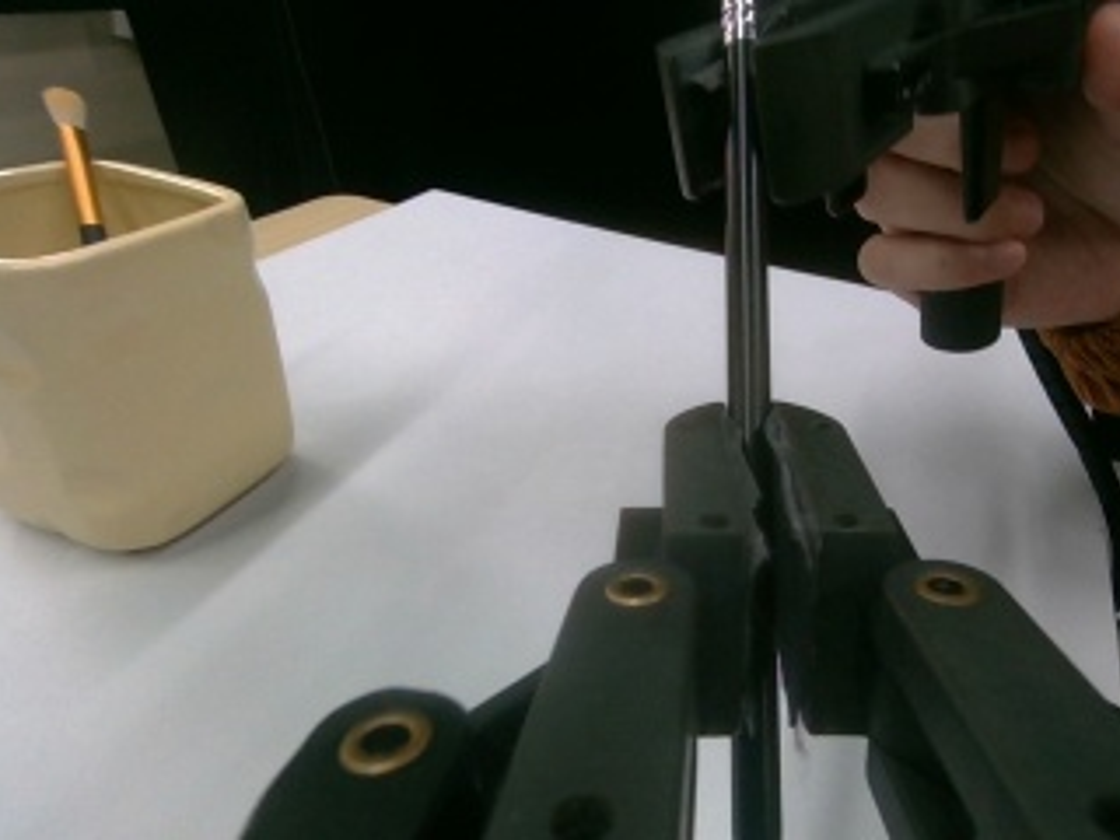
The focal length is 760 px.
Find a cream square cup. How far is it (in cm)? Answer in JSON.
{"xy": [117, 421], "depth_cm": 23.2}
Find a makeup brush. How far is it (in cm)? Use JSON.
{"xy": [64, 103], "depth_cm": 26.1}
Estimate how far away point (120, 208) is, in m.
0.274
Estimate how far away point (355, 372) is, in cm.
37.4
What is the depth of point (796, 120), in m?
0.111
